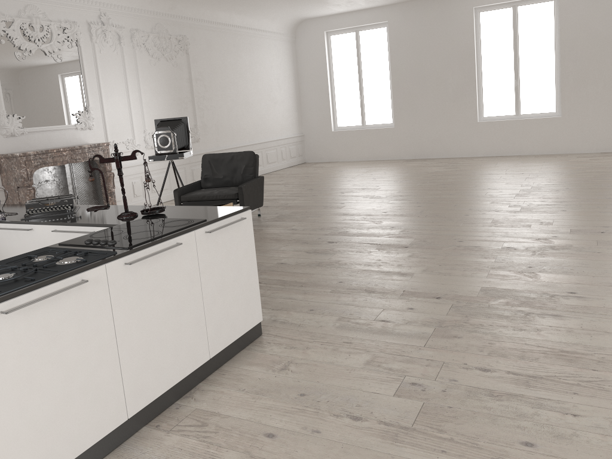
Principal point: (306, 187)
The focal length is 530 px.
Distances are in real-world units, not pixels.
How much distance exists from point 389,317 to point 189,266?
5.00ft

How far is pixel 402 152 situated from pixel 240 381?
1104 centimetres

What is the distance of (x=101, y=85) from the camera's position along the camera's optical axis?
8550 millimetres

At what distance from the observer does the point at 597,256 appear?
4596 millimetres

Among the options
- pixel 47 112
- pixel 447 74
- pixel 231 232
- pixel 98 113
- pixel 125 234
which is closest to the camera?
pixel 125 234

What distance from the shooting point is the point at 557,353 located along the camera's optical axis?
2980 millimetres

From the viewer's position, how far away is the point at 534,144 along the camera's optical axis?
12.0 metres

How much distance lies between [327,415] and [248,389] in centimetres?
52

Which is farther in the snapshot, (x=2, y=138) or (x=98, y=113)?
(x=98, y=113)

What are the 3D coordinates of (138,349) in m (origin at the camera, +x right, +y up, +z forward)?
(-0.82, -0.79, 2.57)

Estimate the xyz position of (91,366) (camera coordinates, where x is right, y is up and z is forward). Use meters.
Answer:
(-0.94, -0.79, 2.33)

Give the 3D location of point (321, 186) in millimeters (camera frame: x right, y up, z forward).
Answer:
(289, 9, 10027)

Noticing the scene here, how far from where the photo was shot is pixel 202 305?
3.01 meters

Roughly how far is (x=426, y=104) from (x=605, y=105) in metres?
3.85

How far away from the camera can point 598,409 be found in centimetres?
244

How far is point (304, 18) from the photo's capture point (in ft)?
45.4

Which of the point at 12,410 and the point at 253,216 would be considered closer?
the point at 12,410

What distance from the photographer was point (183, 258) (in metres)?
2.87

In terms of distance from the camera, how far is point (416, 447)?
2.28m

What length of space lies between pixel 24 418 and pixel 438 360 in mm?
2092

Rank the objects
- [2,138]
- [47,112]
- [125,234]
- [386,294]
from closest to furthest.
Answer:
[125,234] < [386,294] < [2,138] < [47,112]

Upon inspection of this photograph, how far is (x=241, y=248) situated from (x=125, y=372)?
3.52 ft
